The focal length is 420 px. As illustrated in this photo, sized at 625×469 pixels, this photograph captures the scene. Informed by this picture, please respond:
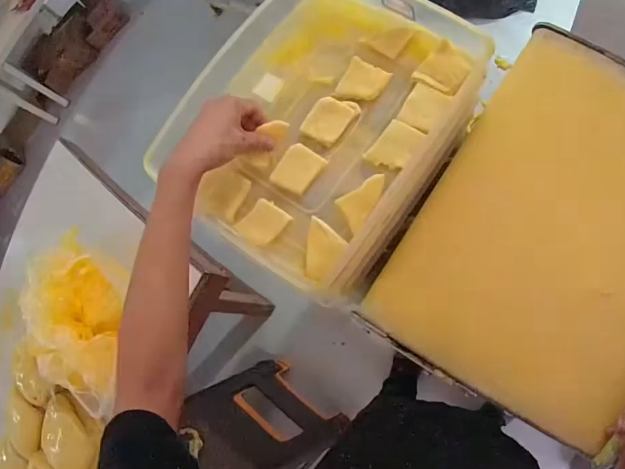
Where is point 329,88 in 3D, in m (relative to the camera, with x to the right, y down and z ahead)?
(0.017, -0.191, 0.526)

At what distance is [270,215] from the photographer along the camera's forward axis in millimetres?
498

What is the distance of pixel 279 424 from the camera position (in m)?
1.05

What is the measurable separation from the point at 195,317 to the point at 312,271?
486 mm

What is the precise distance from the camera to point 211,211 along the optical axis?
50.6 cm

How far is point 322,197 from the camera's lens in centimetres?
50.2

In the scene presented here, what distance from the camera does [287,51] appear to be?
0.55 meters

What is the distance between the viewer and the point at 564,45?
500 millimetres

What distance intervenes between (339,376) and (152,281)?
1166mm

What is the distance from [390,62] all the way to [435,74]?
67mm

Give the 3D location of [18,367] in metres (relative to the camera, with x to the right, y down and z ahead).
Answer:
(-0.818, 0.328, 0.885)

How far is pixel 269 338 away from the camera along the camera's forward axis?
1.48 metres

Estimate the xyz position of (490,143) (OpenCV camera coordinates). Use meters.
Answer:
(0.229, -0.123, 0.504)

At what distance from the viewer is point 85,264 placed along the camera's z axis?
796 millimetres

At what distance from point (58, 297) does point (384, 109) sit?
28.56 inches

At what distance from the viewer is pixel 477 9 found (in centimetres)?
143.8
